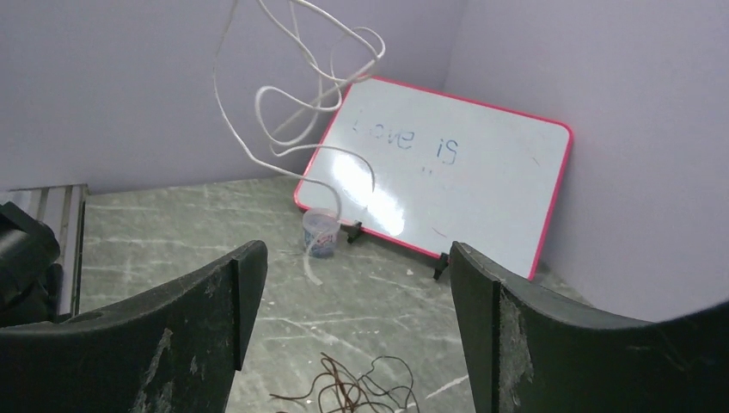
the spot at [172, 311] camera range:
8 cm
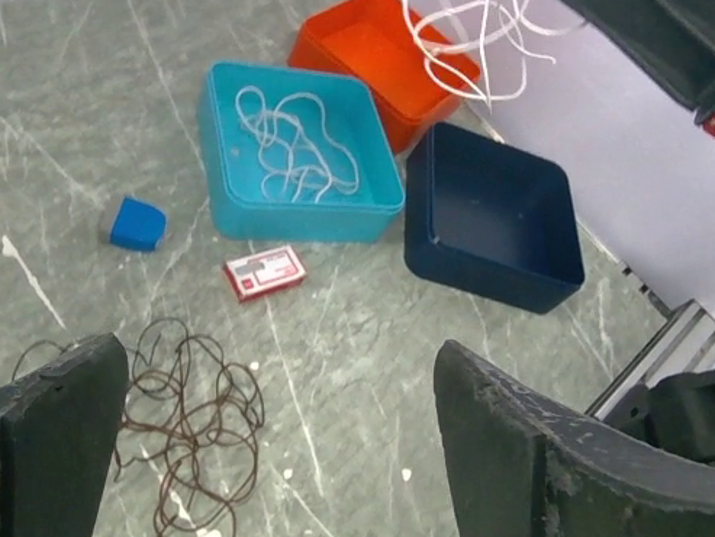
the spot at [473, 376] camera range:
12 cm
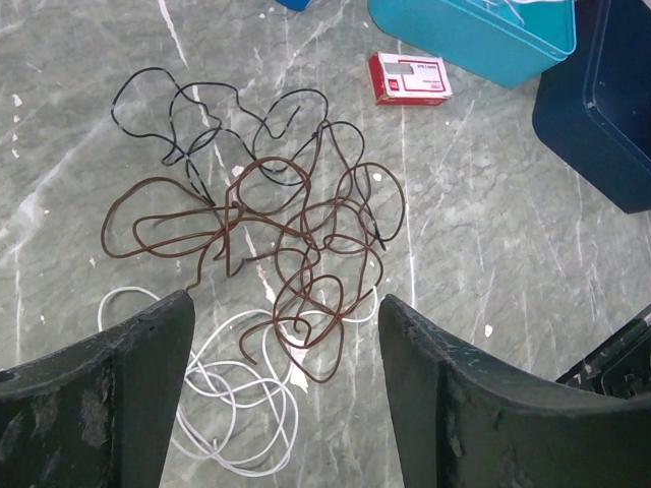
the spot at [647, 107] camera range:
55 cm
